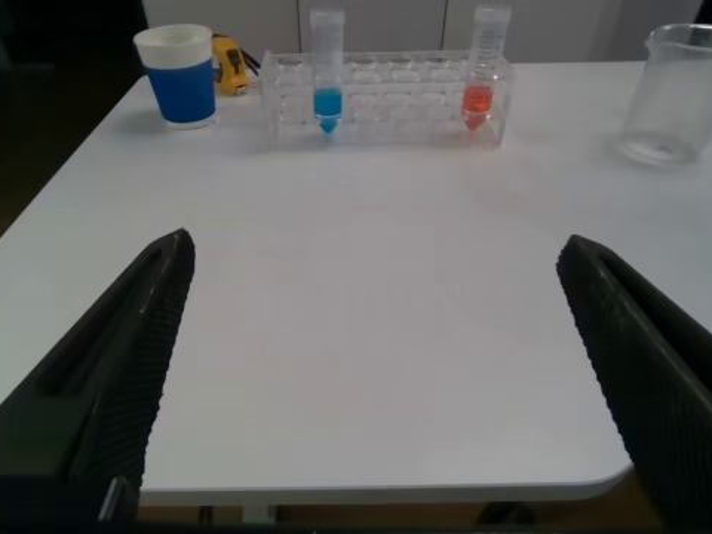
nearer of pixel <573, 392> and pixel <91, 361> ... pixel <91, 361>
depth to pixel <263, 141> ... 492 millimetres
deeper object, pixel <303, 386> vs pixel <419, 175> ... pixel <419, 175>
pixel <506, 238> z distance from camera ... 372 millimetres
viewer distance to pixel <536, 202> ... 411 millimetres
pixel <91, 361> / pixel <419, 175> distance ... 392 millimetres
